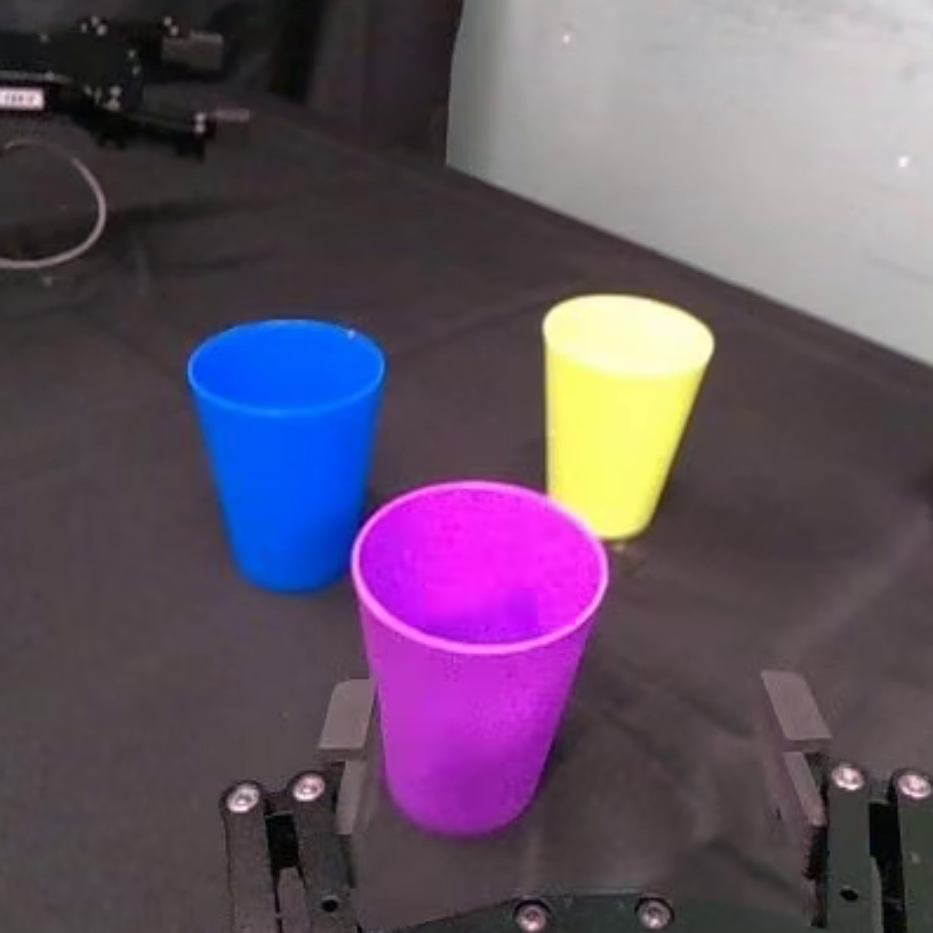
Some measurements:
length of the blue cup @ column 283, row 388 (cm): 9.6
length of the purple cup @ column 482, row 581 (cm): 9.4
breadth of the purple cup @ column 482, row 581 (cm): 5.5
grip width for the blue cup @ column 283, row 388 (cm): 5.1
the blue cup @ column 283, row 388/the purple cup @ column 482, row 581 closer to camera: purple cup
